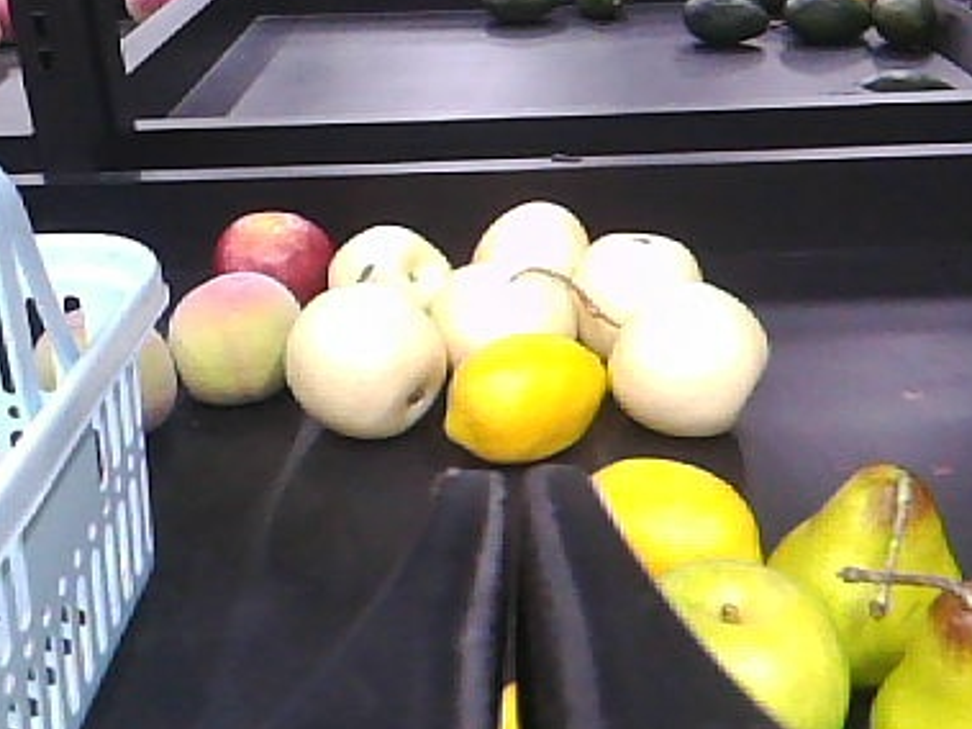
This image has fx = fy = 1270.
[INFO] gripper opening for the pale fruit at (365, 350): 85 millimetres
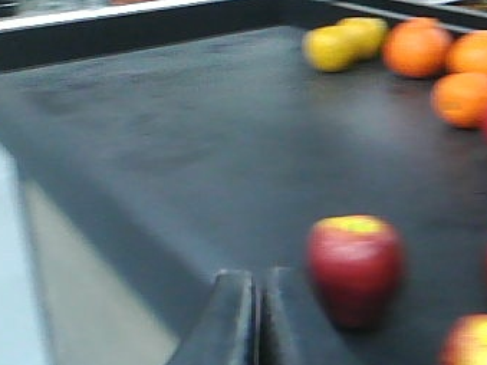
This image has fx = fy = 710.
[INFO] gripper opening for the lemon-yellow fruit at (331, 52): 86 millimetres
